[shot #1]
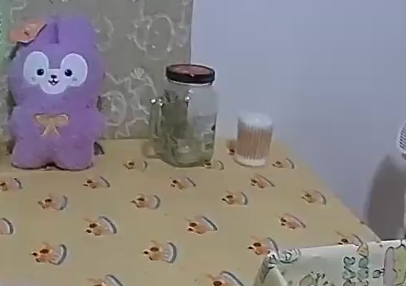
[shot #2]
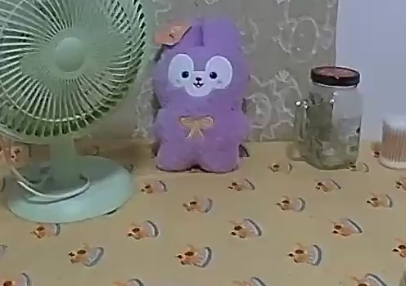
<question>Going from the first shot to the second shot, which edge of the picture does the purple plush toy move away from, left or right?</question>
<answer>Left.</answer>
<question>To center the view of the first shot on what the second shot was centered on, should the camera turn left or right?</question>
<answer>Left.</answer>
